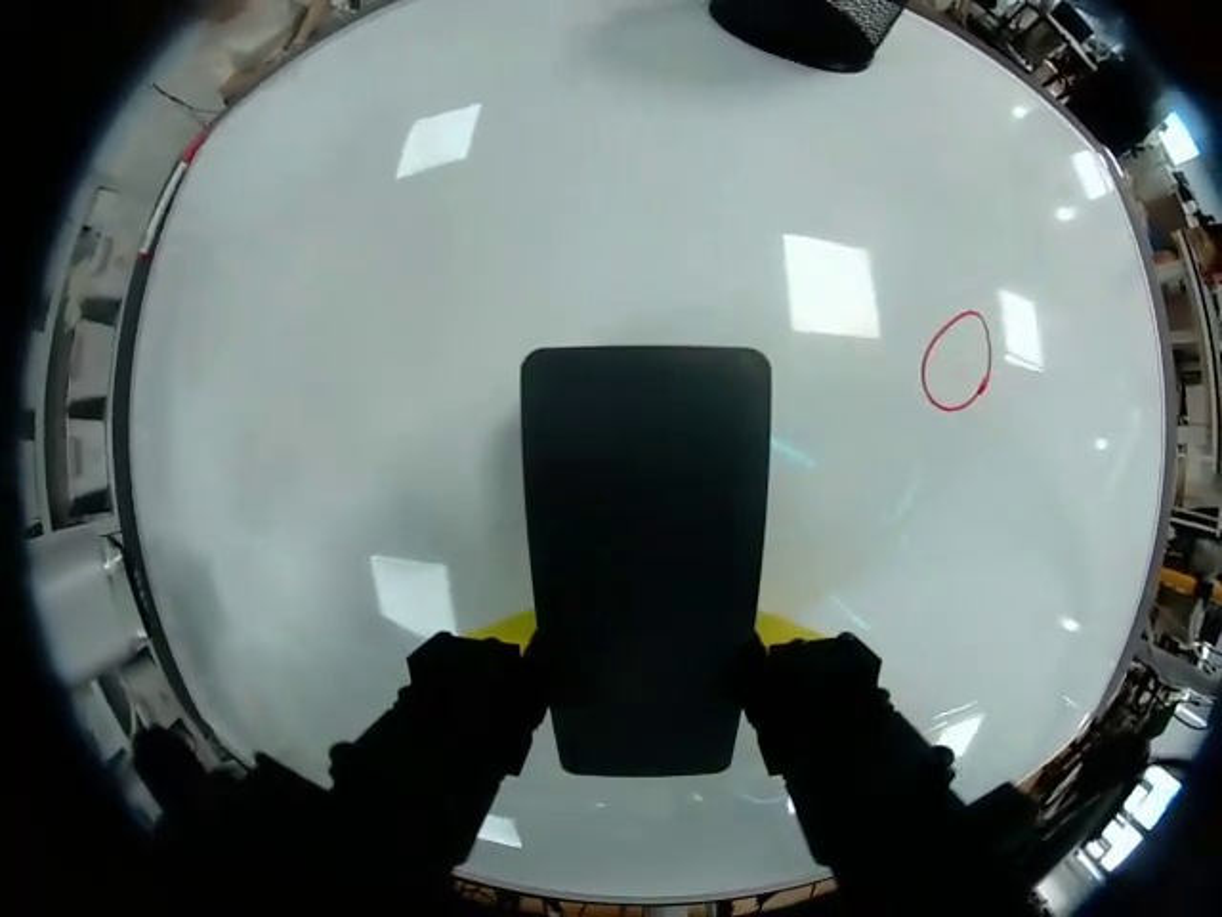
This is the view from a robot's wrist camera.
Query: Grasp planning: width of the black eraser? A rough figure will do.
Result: The physical width of the black eraser comes out to 2 inches.
